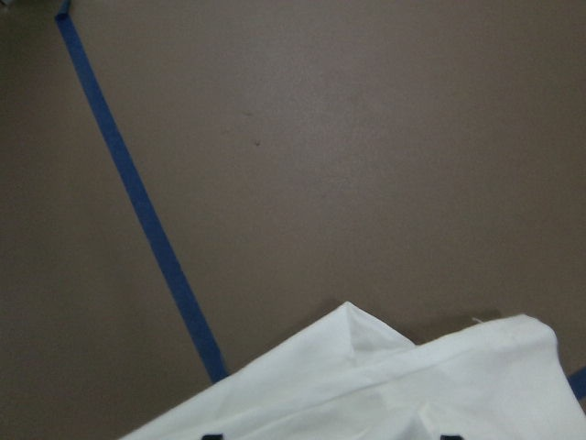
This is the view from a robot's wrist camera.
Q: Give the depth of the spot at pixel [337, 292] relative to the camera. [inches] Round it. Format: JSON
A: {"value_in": 8}
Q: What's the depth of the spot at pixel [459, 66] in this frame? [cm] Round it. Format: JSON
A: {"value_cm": 25}
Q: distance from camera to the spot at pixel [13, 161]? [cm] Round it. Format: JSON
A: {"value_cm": 26}
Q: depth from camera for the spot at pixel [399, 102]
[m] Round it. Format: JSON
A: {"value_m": 0.25}
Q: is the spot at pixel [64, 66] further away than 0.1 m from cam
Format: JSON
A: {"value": true}
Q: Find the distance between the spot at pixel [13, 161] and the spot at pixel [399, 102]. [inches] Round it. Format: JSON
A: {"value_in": 9}
